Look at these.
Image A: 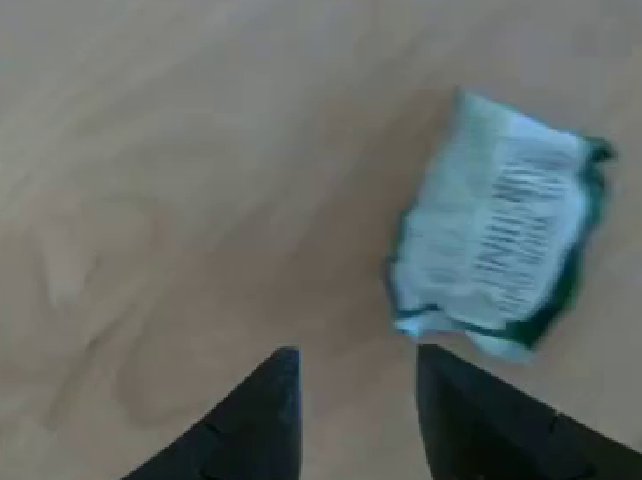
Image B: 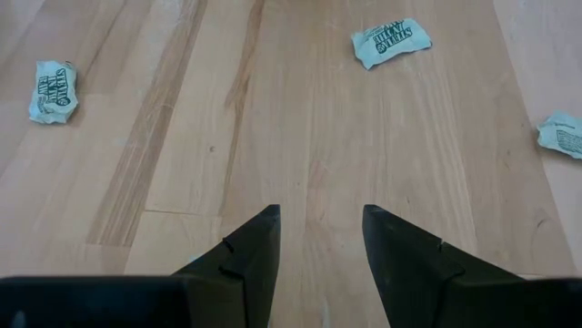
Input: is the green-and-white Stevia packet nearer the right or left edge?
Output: Left
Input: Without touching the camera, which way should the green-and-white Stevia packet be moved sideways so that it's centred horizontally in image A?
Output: Left
